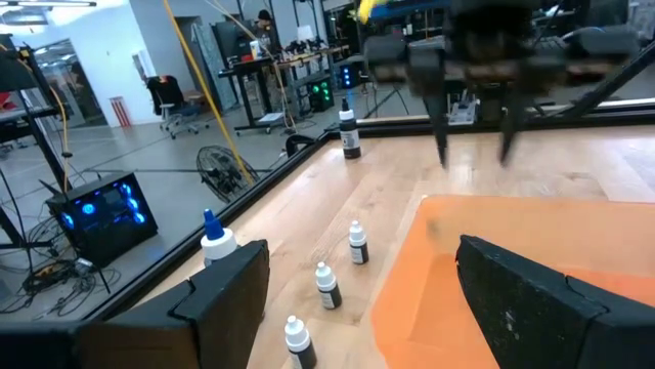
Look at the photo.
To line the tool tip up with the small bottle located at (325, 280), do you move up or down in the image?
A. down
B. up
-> A
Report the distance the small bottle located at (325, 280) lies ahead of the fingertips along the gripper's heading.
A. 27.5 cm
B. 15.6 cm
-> B
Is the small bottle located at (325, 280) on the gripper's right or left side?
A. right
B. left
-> B
